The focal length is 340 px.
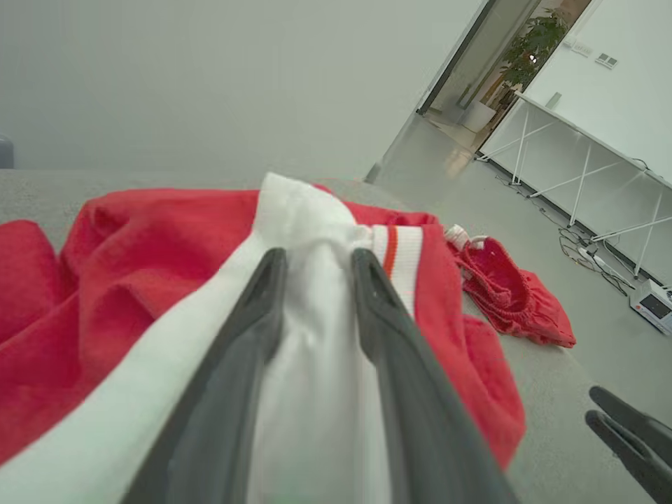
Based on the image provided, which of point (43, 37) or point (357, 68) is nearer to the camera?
point (43, 37)

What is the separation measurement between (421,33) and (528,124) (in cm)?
307.0

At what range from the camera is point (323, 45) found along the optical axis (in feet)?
2.17

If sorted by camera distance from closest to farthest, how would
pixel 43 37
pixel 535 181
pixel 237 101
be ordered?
pixel 43 37 → pixel 237 101 → pixel 535 181

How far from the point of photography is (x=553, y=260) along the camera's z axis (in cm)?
235.5

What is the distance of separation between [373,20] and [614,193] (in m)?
3.25

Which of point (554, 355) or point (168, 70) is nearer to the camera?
point (554, 355)

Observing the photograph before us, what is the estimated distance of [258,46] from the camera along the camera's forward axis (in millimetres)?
570

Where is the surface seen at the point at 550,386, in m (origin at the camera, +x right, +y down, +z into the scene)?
(0.223, 0.140, 0.371)

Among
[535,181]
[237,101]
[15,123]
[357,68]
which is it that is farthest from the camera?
[535,181]

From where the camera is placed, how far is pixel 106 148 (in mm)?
510

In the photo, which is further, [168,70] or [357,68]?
[357,68]

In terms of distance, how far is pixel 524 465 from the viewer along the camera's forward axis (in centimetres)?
25.9

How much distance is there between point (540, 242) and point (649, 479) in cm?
267.5

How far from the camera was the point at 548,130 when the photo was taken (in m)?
3.24

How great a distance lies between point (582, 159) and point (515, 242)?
1537 millimetres

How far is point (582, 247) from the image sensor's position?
112.13 inches

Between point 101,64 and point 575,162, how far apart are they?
12.186 ft

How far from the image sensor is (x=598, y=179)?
120.03 inches

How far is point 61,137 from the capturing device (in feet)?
1.50

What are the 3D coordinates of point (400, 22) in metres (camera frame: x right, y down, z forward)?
(0.148, -0.520, 0.758)

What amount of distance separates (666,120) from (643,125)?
14.1 centimetres

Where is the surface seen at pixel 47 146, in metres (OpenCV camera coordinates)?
(-0.421, -0.154, 0.452)
